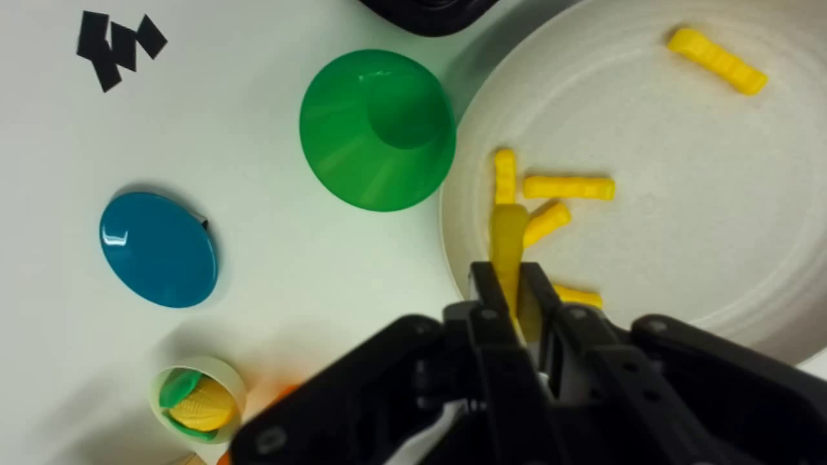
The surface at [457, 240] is 23mm above the table.
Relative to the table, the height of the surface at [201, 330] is 0mm.
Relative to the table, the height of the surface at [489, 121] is 22mm.
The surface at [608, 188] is 16mm above the table.
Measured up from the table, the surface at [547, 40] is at 28mm.
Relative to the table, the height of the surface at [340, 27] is 0mm.
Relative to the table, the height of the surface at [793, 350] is 27mm.
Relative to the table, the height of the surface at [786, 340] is 23mm.
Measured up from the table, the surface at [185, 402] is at 50mm.
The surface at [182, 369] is 30mm above the table.
